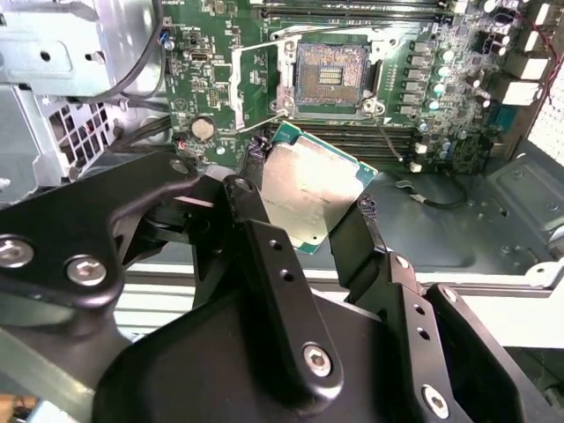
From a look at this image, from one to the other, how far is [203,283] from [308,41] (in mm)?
239

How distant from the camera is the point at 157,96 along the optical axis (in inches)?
12.84

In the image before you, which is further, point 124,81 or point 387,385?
point 124,81

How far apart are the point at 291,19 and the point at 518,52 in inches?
7.09

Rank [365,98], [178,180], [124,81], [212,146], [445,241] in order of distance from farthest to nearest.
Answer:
[212,146] > [365,98] > [445,241] > [124,81] > [178,180]

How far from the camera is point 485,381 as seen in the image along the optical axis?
9.1 cm

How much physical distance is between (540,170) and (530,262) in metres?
0.080

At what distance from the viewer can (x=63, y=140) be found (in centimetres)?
26.4

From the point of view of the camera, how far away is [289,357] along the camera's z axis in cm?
6.1

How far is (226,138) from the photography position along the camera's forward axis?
333 mm

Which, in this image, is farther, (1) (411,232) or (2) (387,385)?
(1) (411,232)

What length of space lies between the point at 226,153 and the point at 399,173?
0.564ft

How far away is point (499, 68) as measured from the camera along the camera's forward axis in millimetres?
288

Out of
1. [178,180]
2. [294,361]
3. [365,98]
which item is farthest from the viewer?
[365,98]

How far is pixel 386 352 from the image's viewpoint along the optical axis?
0.277ft

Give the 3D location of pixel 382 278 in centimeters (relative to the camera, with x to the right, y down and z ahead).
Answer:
(3.3, 2.2, 11.3)

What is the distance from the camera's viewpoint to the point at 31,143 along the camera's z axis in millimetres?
251

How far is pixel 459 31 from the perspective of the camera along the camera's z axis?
27.3cm

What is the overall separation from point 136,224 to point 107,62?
0.591 feet

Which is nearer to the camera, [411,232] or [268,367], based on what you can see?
[268,367]

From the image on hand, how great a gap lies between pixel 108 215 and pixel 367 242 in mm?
91

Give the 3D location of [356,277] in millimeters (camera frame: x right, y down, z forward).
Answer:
(29, 26, 132)

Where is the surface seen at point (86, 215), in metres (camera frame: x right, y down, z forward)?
(-0.041, 0.001, 0.073)
